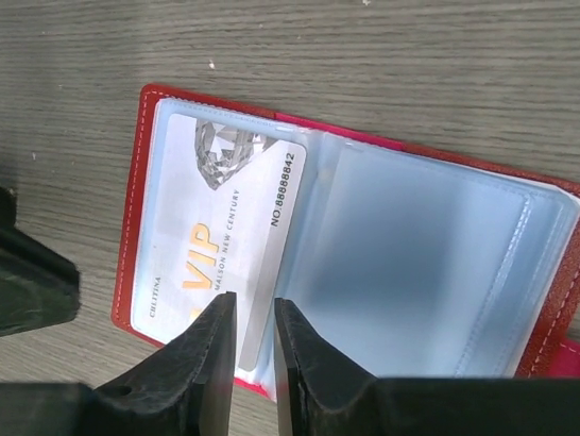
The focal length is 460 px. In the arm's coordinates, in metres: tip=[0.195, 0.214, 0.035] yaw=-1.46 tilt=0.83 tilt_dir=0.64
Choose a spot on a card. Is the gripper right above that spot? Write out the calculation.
Card: pixel (224, 169)
Where the gripper would land: (282, 292)
Error right in the image: about -0.019 m
Error up in the image: about 0.044 m
Image right, in the arm's axes = (cos(yaw), sin(yaw)) = (cos(-1.46), sin(-1.46)) = (0.111, -0.994)
Image up, in the arm's axes = (-sin(yaw), cos(yaw)) = (0.994, 0.111)
Move = error right * image right + error up * image up = -0.019 * (0.111, -0.994) + 0.044 * (0.994, 0.111) = (0.042, 0.024) m
New position = tip + move = (0.195, 0.214) + (0.042, 0.024) = (0.237, 0.238) m
Distance to move = sqrt(0.042^2 + 0.024^2) = 0.048 m
Lined up (within 0.02 m)? 0.048 >= 0.02, so no
